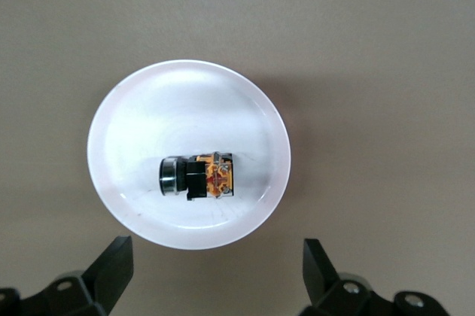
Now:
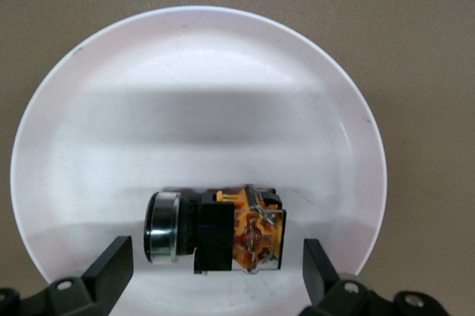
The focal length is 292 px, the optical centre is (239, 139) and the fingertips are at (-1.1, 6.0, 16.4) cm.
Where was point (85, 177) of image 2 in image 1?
[124, 154]
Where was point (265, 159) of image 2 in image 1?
[224, 136]
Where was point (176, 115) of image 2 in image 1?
[171, 115]
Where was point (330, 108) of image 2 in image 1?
[256, 105]
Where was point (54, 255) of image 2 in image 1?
[112, 198]
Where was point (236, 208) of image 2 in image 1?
[206, 163]
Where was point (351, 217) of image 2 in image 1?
[276, 167]
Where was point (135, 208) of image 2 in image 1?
[153, 168]
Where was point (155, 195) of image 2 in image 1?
[163, 160]
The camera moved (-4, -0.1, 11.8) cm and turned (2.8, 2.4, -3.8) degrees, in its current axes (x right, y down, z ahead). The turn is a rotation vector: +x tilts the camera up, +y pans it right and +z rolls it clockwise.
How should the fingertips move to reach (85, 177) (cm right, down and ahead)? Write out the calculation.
Match in image 1: (124, 154)
Lens distortion: small
With the camera's turn undone = (124, 154) rotated by (-2.8, -2.4, 3.8) degrees = (108, 160)
Disparity in x = 108 - 85 = 23 px
Pixels from centre = 108 - 239 = -131 px
Depth = (focal length * move right - pixels from centre * move ahead) / disparity = (292 * (-4) - (-131) * 11.8) / 23 = (-1168 - (-1545.8)) / 23 = 377.8 / 23 = 16.4 cm
Right of the camera = (x - centre x) * depth / focal length = (85 - 239) * 16.4 / 292 = -8.6 cm
Down from the camera = (y - centre y) * depth / focal length = (177 - 139) * 16.4 / 292 = 2.1 cm
Offset = (right, down, depth) - fingertips = (-8.6, 2.1, 16.4) - (-1.1, 6.0, 16.4) = (-7.5, -3.9, 0.0) cm
Between the fingers? no
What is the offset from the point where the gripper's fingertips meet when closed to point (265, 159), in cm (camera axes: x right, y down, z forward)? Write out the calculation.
Match in image 1: (224, 136)
Lens distortion: small
With the camera's turn undone = (224, 136) rotated by (-2.8, -2.4, 3.8) degrees = (211, 149)
Disparity in x = 211 - 265 = -54 px
Pixels from centre = 211 - 239 = -28 px
Depth = (focal length * move right - pixels from centre * move ahead) / disparity = (292 * (-4) - (-28) * 11.8) / (-54) = (-1168 - (-330.4)) / (-54) = -837.6 / (-54) = 15.5 cm
Right of the camera = (x - centre x) * depth / focal length = (265 - 239) * 15.5 / 292 = 1.4 cm
Down from the camera = (y - centre y) * depth / focal length = (159 - 139) * 15.5 / 292 = 1.1 cm
Offset = (right, down, depth) - fingertips = (1.4, 1.1, 15.5) - (-1.1, 6.0, 16.4) = (2.5, -4.9, -0.9) cm
Between the fingers? no
